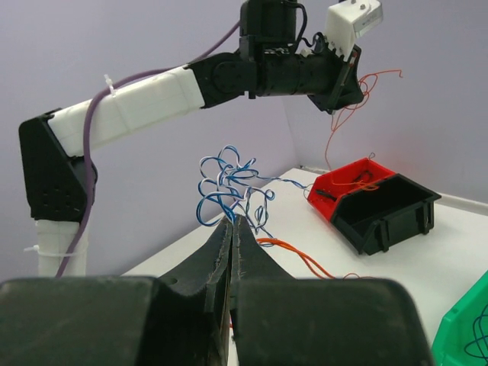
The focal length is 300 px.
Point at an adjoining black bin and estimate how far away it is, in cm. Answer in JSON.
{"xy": [382, 207], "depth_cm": 66.8}
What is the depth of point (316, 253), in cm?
62.8
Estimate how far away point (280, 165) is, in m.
1.023
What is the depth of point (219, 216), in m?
0.911
